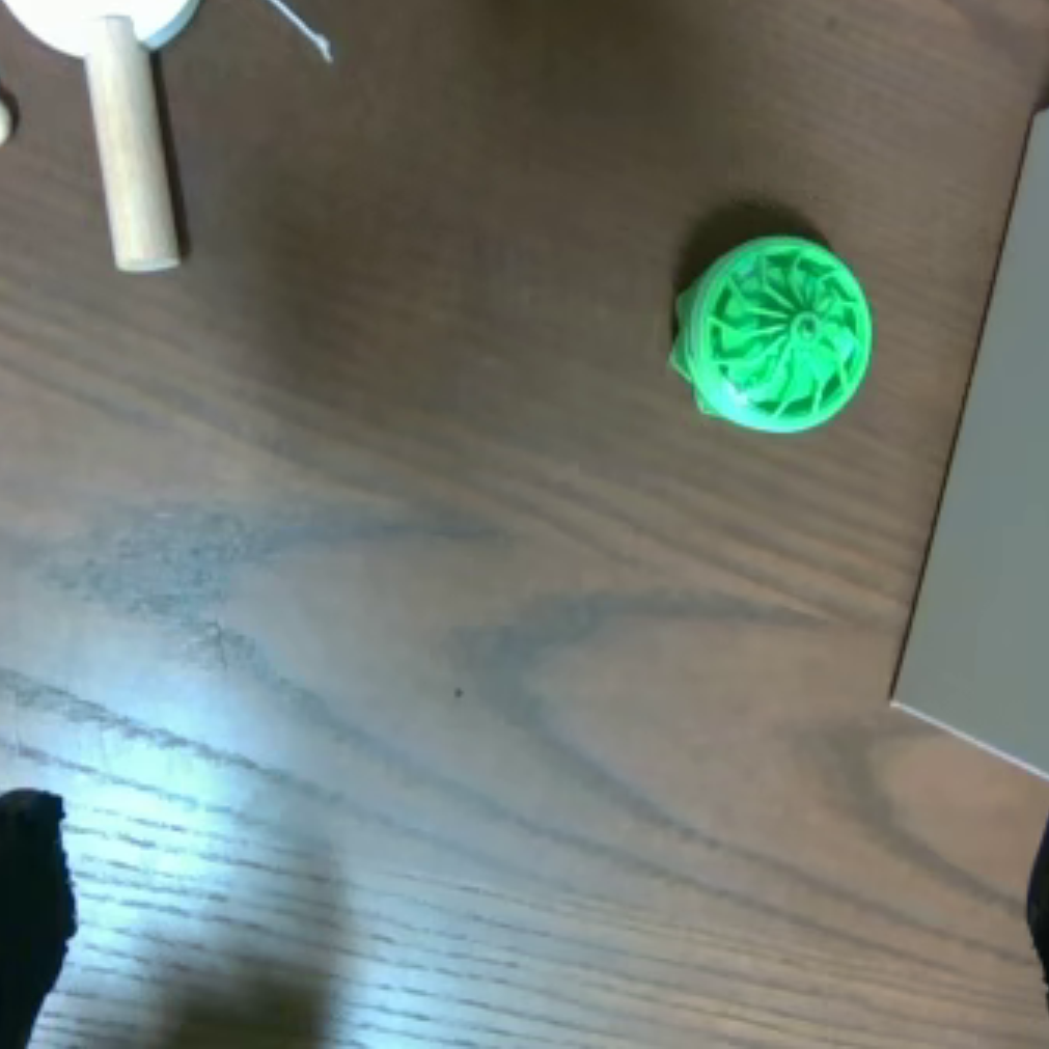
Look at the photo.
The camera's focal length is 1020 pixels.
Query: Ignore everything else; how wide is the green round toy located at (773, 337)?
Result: approximately 5.3 cm
